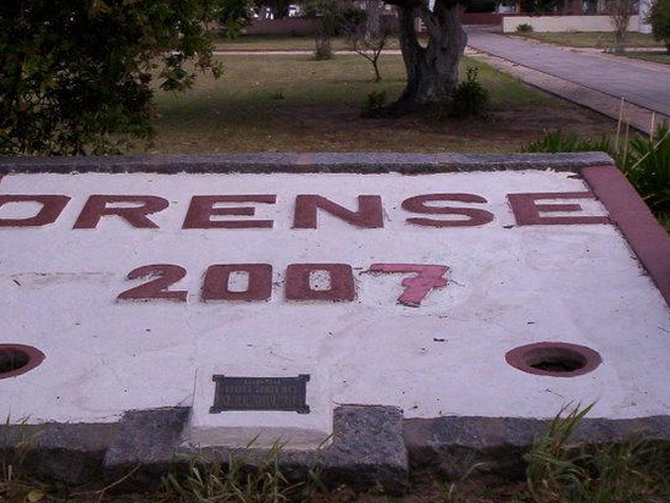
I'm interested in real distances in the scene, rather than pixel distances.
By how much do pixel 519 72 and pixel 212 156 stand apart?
25.5m

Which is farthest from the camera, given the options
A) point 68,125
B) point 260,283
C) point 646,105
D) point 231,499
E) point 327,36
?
point 327,36

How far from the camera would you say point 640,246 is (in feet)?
20.4

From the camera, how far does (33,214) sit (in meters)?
6.72

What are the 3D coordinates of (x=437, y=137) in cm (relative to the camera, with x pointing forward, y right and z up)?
(1777, 146, 163)

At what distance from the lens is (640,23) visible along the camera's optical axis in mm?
58462

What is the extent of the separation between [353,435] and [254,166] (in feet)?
8.78

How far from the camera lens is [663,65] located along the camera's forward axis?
3322 cm

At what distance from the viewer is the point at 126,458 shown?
185 inches

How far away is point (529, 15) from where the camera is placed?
234 feet

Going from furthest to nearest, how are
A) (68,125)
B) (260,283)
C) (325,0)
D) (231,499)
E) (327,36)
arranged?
(327,36), (325,0), (68,125), (260,283), (231,499)

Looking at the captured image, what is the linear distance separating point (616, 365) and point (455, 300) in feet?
2.80

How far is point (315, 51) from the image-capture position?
4242 centimetres

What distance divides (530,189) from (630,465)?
2.45 m

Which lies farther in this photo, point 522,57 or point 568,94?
point 522,57

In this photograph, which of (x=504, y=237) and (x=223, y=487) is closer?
(x=223, y=487)

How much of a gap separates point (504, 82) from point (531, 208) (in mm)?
22004

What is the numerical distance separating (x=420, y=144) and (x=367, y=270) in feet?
35.8

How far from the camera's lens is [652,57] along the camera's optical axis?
1453 inches

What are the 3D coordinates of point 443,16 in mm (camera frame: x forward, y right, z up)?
(19803, 1722, 3735)

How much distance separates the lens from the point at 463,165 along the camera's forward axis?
7.15m

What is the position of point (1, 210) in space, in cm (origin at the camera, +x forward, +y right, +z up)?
(677, -184, 23)

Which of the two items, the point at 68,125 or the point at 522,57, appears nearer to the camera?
the point at 68,125
